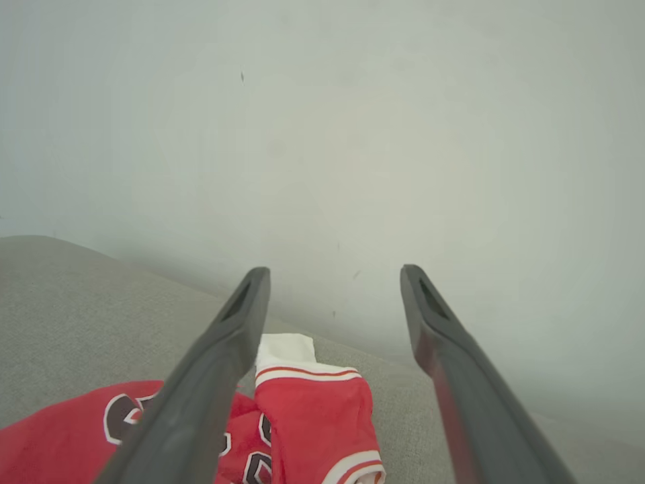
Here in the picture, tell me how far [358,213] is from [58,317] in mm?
346

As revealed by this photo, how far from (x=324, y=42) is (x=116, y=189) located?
41.5 cm

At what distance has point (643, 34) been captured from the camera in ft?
0.821

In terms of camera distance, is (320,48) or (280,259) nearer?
(320,48)

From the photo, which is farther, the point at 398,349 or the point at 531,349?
the point at 398,349

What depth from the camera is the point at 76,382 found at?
0.948ft

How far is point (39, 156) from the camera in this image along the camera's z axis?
0.588m

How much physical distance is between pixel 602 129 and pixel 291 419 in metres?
0.391

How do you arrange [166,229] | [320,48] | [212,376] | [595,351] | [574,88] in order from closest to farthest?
[212,376] < [574,88] < [320,48] < [595,351] < [166,229]

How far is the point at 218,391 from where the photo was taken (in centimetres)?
7.3

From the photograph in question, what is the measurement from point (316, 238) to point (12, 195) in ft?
2.129

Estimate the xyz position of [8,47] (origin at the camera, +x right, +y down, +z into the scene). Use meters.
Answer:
(-0.480, -0.297, 0.504)

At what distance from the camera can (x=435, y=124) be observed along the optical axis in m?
0.344

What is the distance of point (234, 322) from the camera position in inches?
3.40

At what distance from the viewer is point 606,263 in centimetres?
34.0

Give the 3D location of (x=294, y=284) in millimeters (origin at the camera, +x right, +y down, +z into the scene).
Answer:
(-42, 66, 513)

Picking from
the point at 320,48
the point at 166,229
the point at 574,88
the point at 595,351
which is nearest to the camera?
the point at 574,88

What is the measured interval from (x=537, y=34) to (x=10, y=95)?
759 mm

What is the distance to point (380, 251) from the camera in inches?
17.11

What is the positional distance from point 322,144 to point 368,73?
0.094 metres

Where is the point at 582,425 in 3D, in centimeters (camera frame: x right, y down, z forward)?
(37.9, 27.0, 44.4)

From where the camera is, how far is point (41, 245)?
1.555 feet
